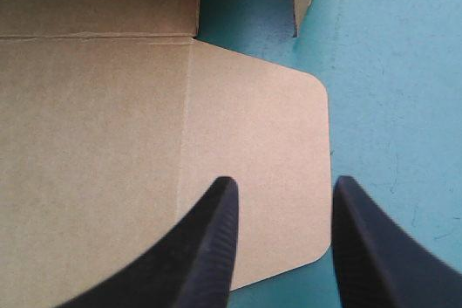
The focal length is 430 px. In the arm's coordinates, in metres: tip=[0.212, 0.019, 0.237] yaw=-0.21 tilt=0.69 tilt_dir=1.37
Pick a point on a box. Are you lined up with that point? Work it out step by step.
Box: at (125, 112)
Going straight down, the gripper lands at: (279, 226)
Error right in the image ~ -0.109 m
Error up in the image ~ 0.074 m
Image right, in the arm's axes = (cos(yaw), sin(yaw)) = (cos(-0.21), sin(-0.21)) = (0.978, -0.208)
Image up, in the arm's axes = (-sin(yaw), cos(yaw)) = (0.208, 0.978)
Move = error right * image right + error up * image up = -0.109 * (0.978, -0.208) + 0.074 * (0.208, 0.978) = (-0.091, 0.095) m
Goal = tip + move = (0.212, 0.019) + (-0.091, 0.095) = (0.121, 0.114) m
Length of the move = sqrt((-0.091)**2 + 0.095**2) = 0.132 m
Lined up (within 0.02 m)? 0.132 >= 0.02, so no
